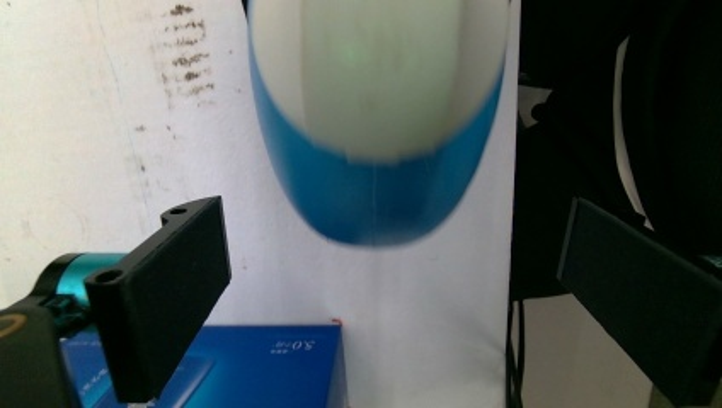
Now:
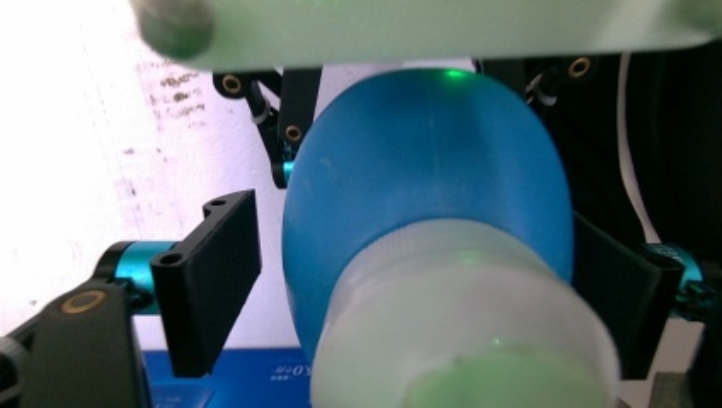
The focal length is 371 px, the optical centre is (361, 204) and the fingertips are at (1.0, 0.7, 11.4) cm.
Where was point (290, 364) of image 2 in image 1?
[289, 339]
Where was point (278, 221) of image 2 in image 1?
[281, 200]
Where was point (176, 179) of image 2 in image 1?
[184, 156]
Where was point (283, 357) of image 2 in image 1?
[282, 333]
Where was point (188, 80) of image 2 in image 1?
[199, 60]
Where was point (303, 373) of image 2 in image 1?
[303, 347]
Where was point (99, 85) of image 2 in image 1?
[114, 64]
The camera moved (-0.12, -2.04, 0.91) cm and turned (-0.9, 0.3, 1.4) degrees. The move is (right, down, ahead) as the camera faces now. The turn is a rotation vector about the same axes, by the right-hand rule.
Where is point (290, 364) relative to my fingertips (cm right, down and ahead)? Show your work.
Match in image 1: (289, 339)
Lens distortion: small
With the camera's turn undone = (289, 339) rotated by (0.9, -0.3, -1.4) degrees = (291, 334)
Parallax in y = 334 - 364 = -30 px
Pixels from centre = 334 - 204 = 130 px
Depth = (focal length * move down - pixels from centre * move ahead) / parallax = (371 * (-2.04) - 130 * 0.91) / (-30) = (-756.84 - 118.3) / (-30) = -875.14 / (-30) = 29.2 cm
Right of the camera = (x - centre x) * depth / focal length = (290 - 361) * 29.2 / 371 = -5.6 cm
Down from the camera = (y - centre y) * depth / focal length = (364 - 204) * 29.2 / 371 = 12.6 cm
From the fingertips = (right, down, depth) - fingertips = (-5.6, 12.6, 29.2) - (1.0, 0.7, 11.4) = (-6.6, 11.9, 17.8) cm
Is that point where the fingertips would close? no
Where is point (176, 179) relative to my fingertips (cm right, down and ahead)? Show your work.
Match in image 1: (184, 156)
Lens distortion: small
With the camera's turn undone = (184, 156) rotated by (0.9, -0.3, -1.4) degrees = (180, 154)
Parallax in y = 154 - 179 = -25 px
Pixels from centre = 154 - 204 = -50 px
Depth = (focal length * move down - pixels from centre * move ahead) / parallax = (371 * (-2.04) - (-50) * 0.91) / (-25) = (-756.84 - (-45.5)) / (-25) = -711.34 / (-25) = 28.5 cm
Right of the camera = (x - centre x) * depth / focal length = (176 - 361) * 28.5 / 371 = -14.2 cm
Down from the camera = (y - centre y) * depth / focal length = (179 - 204) * 28.5 / 371 = -1.9 cm
From the fingertips = (right, down, depth) - fingertips = (-14.2, -1.9, 28.5) - (1.0, 0.7, 11.4) = (-15.2, -2.6, 17.1) cm
Is that point where the fingertips would close? no
